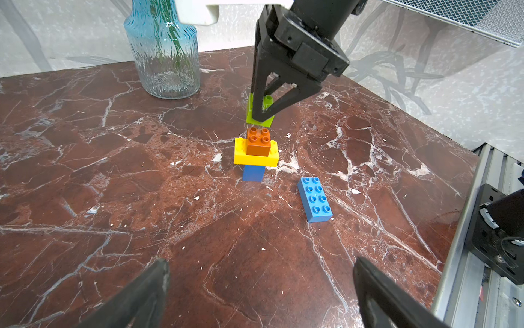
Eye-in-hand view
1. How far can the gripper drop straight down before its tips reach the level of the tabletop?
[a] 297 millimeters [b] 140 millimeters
b
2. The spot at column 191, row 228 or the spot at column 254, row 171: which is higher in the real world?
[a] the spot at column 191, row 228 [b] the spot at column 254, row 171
b
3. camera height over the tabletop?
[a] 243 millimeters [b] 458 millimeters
a
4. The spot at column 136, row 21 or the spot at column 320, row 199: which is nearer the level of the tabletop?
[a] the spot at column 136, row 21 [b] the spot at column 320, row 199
b
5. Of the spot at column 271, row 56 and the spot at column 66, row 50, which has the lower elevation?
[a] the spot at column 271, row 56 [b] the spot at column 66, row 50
b
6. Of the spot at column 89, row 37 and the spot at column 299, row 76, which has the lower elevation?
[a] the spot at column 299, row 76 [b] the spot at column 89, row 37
b
